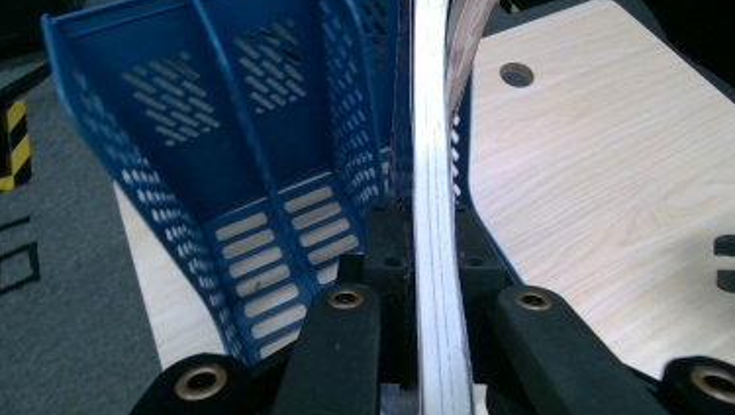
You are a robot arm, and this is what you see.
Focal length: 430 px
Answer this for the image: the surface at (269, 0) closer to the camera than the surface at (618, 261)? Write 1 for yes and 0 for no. 1
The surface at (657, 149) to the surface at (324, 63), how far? approximately 18.1 in
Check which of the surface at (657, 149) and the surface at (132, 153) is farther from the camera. the surface at (657, 149)
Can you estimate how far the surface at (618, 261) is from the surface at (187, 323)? approximately 18.8 in
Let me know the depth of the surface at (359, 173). approximately 16.1 in
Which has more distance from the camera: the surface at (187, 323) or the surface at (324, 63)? the surface at (187, 323)
